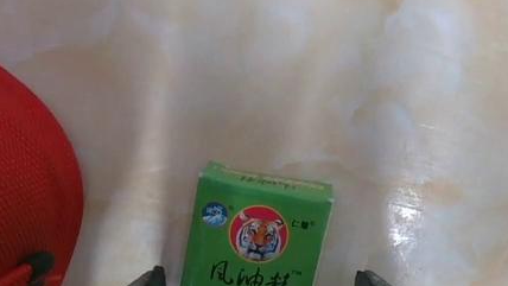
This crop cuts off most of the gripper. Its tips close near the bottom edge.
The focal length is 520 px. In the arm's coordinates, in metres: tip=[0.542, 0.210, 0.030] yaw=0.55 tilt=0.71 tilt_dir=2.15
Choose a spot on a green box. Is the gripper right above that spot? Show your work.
Green box: pixel (251, 278)
Spot straight below the gripper: (259, 279)
Offset right in the picture ≈ -0.002 m
Offset up in the picture ≈ 0.005 m
Picture right, in the arm's axes = (cos(yaw), sin(yaw)) = (cos(0.55), sin(0.55)) = (0.853, 0.523)
Picture up, in the arm's axes = (-sin(yaw), cos(yaw)) = (-0.523, 0.853)
Move = offset right × picture right + offset up × picture up = -0.002 × (0.853, 0.523) + 0.005 × (-0.523, 0.853) = (-0.004, 0.003) m
Target = tip + move = (0.542, 0.210) + (-0.004, 0.003) = (0.538, 0.213) m
Distance to move = √((-0.004)² + 0.003²) = 0.005 m
Lined up (within 0.02 m)? 0.005 < 0.02, so yes
